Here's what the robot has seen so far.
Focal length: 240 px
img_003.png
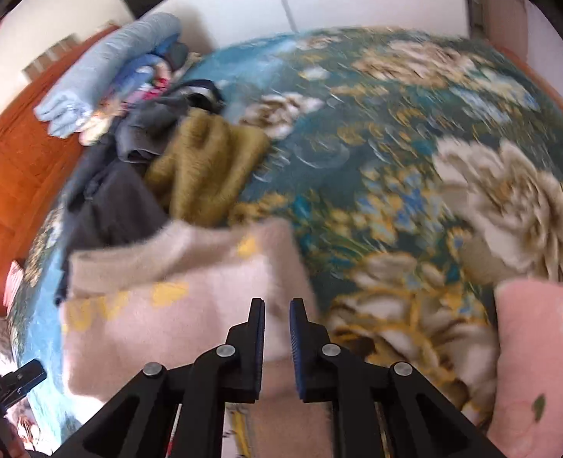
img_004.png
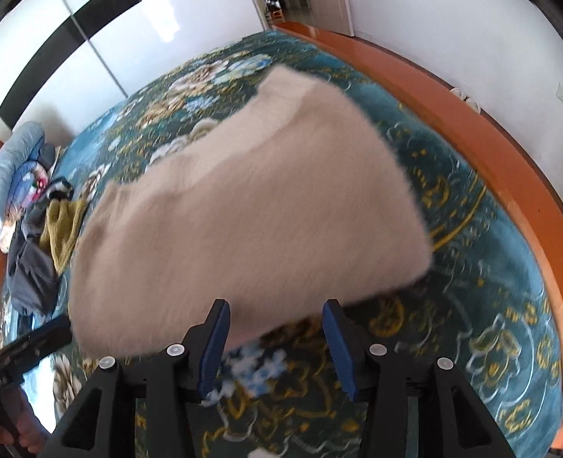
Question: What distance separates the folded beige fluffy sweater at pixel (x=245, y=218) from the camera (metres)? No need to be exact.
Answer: 0.15

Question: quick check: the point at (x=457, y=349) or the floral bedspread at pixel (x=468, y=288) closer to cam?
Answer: point at (x=457, y=349)

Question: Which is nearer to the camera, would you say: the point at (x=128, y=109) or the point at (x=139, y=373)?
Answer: point at (x=139, y=373)

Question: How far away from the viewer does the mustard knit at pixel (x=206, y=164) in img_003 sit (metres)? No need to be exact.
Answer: 0.27

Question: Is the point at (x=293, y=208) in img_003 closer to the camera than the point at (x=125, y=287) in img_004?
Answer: nope

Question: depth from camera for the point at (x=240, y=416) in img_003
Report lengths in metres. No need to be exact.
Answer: 0.14

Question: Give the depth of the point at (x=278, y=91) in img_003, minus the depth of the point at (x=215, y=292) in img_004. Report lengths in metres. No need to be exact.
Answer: 0.32

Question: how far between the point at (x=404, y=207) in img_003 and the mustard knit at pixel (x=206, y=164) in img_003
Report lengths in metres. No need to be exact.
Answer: 0.23

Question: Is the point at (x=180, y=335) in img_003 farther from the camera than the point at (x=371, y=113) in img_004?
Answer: nope

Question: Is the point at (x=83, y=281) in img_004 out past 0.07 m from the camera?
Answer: yep

